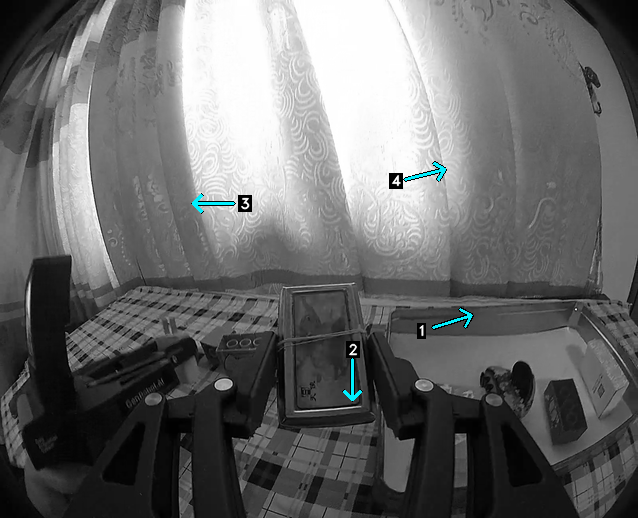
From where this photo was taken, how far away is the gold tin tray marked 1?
Approximately 24.5 centimetres.
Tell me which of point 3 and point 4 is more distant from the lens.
Point 3.
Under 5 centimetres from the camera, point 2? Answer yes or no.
No.
